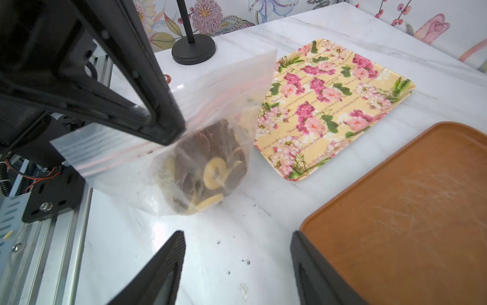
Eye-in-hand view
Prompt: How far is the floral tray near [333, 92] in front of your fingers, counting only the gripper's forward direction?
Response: Approximately 10.2 in.

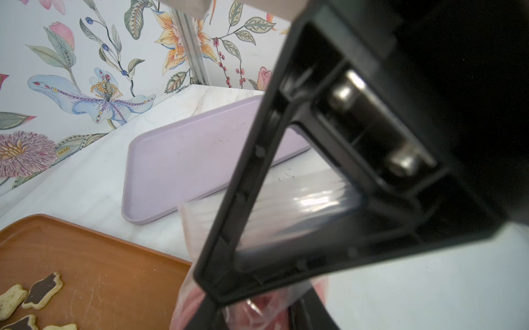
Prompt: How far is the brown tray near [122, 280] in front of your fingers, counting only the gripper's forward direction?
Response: Approximately 2.1 in.

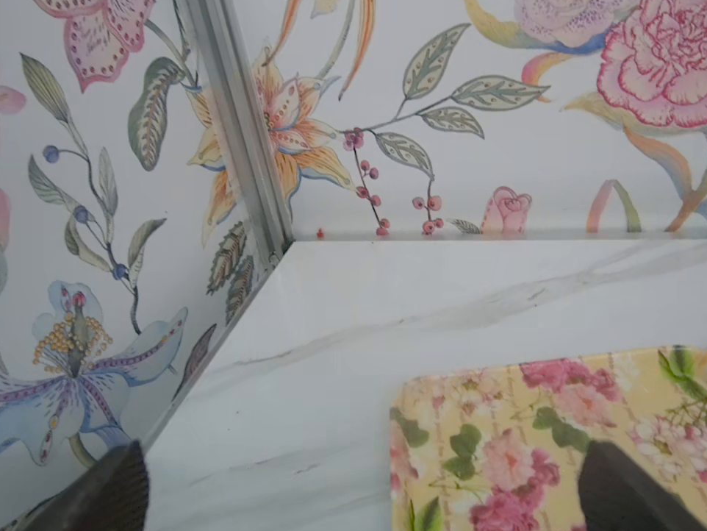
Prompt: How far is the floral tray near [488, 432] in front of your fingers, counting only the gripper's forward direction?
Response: Approximately 5.8 in.

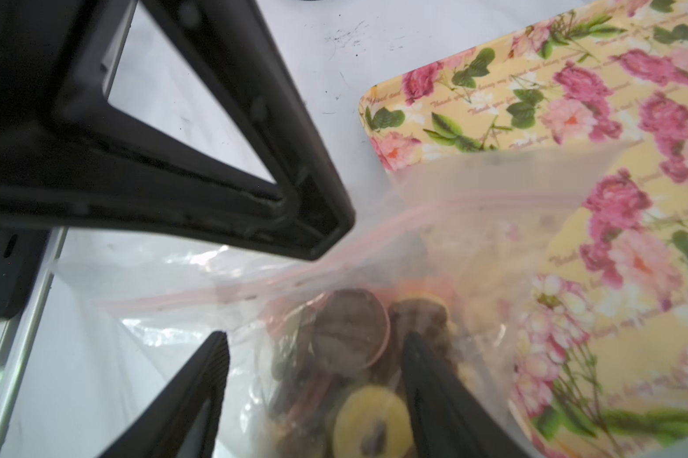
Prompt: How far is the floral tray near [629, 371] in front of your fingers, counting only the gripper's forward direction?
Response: Approximately 1.0 in.

